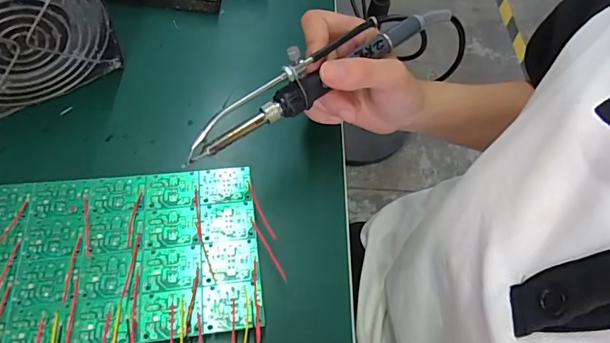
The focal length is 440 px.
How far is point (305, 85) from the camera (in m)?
0.267
